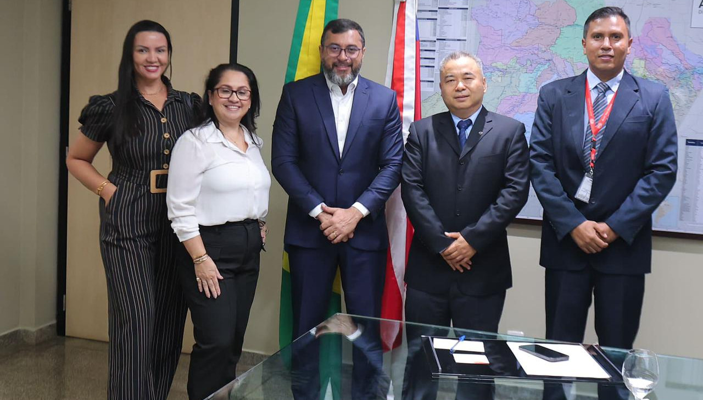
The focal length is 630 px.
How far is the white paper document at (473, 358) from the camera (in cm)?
166.8
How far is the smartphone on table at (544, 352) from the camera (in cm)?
172.0
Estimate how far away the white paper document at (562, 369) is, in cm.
163.6
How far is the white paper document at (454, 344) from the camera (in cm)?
178.9
